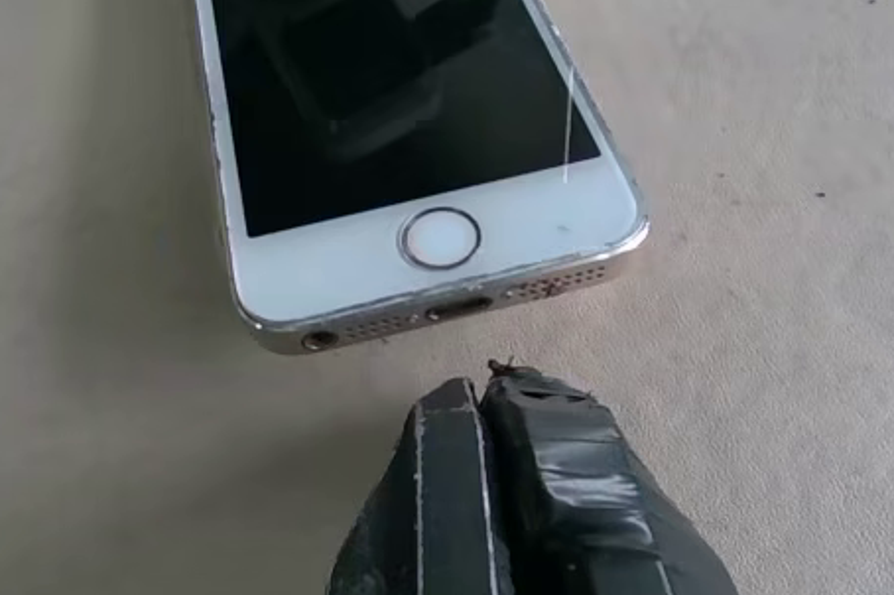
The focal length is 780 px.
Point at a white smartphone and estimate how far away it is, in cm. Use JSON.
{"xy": [422, 172], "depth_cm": 11.6}
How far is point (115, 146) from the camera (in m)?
0.138
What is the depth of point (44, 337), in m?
0.121
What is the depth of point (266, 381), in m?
0.115
